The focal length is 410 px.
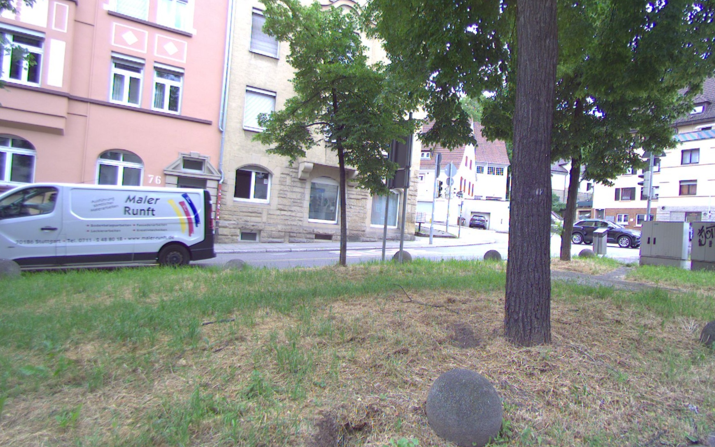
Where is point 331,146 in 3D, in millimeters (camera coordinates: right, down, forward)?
(-553, -1567, 8667)

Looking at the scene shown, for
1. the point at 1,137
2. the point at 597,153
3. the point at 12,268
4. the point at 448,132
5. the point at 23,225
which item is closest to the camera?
the point at 448,132

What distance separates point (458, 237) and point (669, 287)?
1492 centimetres

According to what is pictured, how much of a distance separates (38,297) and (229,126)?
42.3 feet

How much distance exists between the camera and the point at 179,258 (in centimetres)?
961

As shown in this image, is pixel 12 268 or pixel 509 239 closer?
pixel 509 239

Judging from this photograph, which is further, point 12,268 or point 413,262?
point 413,262

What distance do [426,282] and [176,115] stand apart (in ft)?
45.3

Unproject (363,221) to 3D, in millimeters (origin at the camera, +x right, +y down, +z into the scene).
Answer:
(323, -107, 20258)

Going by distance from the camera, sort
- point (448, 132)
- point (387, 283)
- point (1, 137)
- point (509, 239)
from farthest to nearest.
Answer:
1. point (1, 137)
2. point (387, 283)
3. point (448, 132)
4. point (509, 239)

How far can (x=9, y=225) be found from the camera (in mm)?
8133

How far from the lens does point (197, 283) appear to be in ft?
20.2

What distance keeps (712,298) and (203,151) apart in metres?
16.3

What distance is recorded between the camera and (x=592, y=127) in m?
9.99

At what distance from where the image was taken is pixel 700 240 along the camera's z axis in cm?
1109

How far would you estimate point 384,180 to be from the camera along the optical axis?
1000 centimetres

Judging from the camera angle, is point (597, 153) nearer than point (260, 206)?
Yes

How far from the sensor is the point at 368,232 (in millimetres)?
20302

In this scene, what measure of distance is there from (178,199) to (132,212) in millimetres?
951

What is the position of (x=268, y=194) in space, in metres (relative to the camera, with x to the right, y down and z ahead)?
(-3.90, -1.22, 18.07)

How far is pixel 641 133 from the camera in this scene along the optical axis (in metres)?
10.2

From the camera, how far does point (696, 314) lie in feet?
17.7

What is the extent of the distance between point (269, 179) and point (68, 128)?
7.31 metres
